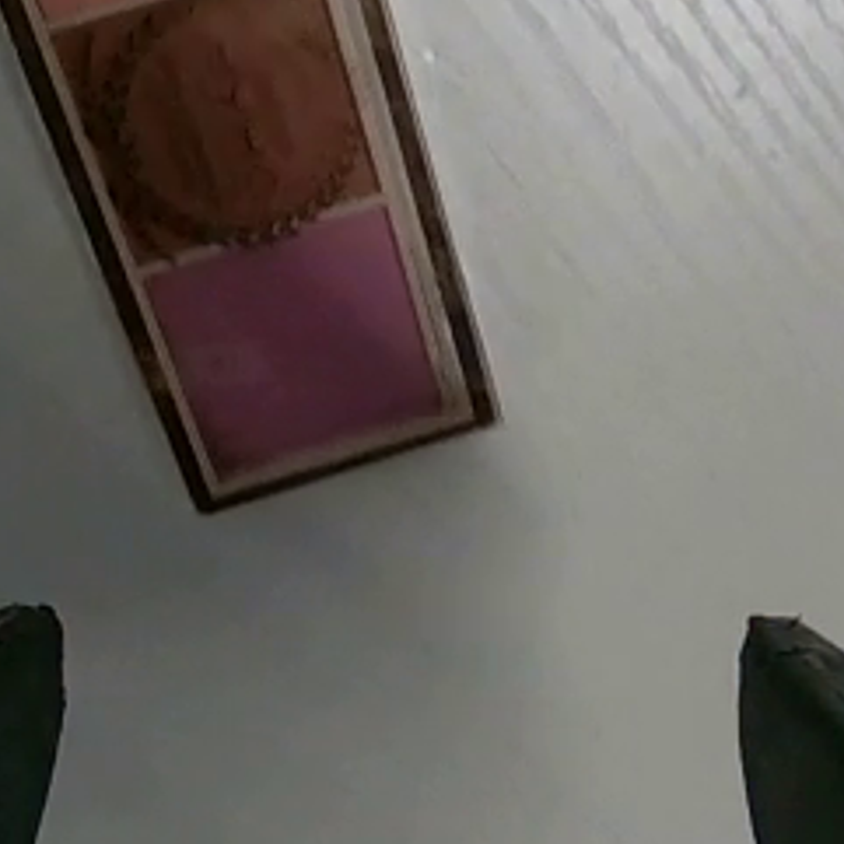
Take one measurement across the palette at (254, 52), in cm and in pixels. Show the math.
Real size ≈ 4.7 cm
Edges: (43, 120), (386, 10)
Size in pixels = √((386 - 43)² + (120 - 10)²) = 360 px
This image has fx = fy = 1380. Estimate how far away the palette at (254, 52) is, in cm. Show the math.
Depth = focal length · real size / size in pixels = 1380 · 4.7 / 360 = 18.0 cm
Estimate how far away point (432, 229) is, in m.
0.192
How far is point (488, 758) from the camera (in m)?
0.234
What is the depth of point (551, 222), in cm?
19.6
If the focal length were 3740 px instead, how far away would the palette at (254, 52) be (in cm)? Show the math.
Depth = focal length · real size / size in pixels = 3740 · 4.7 / 360 = 48.8 cm
